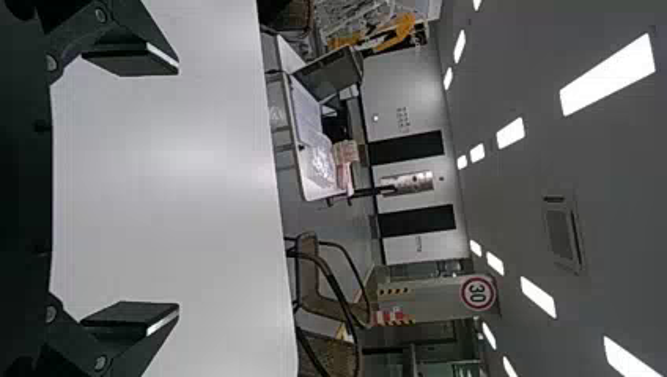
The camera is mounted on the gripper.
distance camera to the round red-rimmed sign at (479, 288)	15 ft
